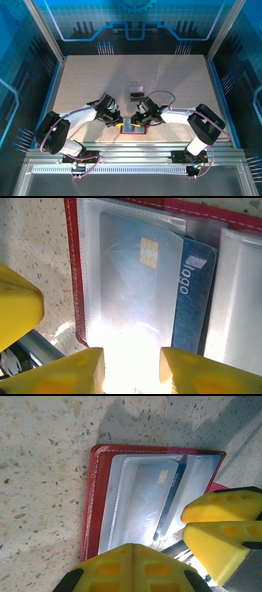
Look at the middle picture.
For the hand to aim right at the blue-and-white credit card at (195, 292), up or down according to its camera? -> Up
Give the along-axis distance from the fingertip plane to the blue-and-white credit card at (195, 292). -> 1.4 cm
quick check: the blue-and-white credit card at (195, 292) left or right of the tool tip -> Right
